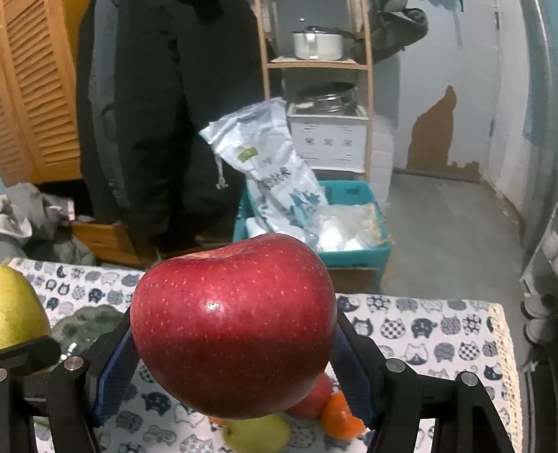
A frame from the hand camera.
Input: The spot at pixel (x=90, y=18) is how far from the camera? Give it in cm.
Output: 46.3cm from the camera.
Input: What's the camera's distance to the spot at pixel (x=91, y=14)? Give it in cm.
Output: 45.7cm.
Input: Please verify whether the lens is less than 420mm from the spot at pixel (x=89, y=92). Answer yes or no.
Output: No
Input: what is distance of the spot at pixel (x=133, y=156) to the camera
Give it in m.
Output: Depth: 0.566m.
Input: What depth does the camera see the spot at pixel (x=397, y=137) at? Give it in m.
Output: I'd say 1.487m.
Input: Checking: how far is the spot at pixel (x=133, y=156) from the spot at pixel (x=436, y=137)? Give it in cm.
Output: Best guess: 158.4cm.
